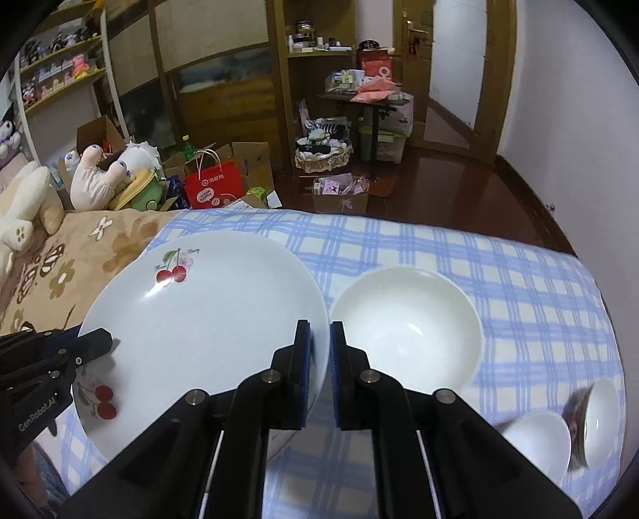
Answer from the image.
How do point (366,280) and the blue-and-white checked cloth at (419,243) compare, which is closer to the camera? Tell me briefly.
Should be point (366,280).

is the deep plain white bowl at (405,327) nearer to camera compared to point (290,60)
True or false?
True.

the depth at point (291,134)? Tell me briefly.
1130 mm from the camera.

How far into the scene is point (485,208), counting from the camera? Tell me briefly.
Looks like 1167 mm.

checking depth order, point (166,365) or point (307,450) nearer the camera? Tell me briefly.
Point (166,365) is closer to the camera.

